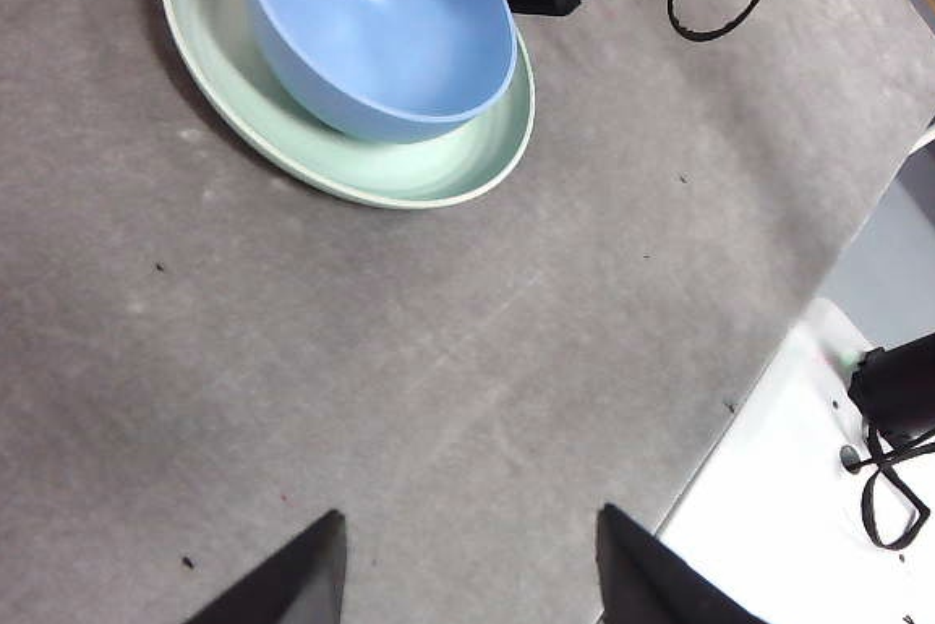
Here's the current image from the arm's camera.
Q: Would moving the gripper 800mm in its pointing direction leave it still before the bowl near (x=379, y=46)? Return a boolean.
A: false
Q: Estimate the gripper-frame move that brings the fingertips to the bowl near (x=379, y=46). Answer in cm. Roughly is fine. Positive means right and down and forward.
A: [-5, -9, 34]
